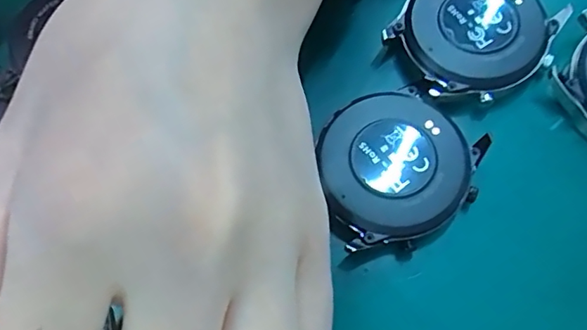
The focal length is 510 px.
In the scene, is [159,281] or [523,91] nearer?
[159,281]

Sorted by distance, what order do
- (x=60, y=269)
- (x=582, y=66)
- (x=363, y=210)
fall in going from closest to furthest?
(x=60, y=269) → (x=363, y=210) → (x=582, y=66)

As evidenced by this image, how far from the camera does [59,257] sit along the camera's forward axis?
0.274 ft

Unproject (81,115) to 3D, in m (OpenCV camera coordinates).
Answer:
(-0.038, -0.009, 0.093)

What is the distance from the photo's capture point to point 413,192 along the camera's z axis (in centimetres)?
14.3

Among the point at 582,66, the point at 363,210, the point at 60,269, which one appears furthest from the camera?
the point at 582,66

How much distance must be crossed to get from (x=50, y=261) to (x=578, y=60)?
16.1 centimetres

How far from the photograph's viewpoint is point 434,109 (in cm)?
15.5

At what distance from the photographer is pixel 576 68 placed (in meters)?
0.163

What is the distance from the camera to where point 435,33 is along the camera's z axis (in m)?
0.165

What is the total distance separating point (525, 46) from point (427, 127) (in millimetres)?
44

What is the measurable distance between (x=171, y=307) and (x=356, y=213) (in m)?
0.066

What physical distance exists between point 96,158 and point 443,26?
12.1 centimetres

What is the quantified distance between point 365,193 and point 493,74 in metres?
0.056

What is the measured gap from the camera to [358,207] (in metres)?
0.143

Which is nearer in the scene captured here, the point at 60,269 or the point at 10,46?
the point at 60,269

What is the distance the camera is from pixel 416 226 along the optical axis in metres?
0.141

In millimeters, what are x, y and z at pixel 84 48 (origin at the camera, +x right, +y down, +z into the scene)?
(-43, -24, 107)

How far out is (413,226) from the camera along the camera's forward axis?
141 millimetres

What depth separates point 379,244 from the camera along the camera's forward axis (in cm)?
14.2

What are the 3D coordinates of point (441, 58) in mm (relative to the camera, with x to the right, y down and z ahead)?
(45, -32, 160)

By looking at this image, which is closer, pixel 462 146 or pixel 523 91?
pixel 462 146
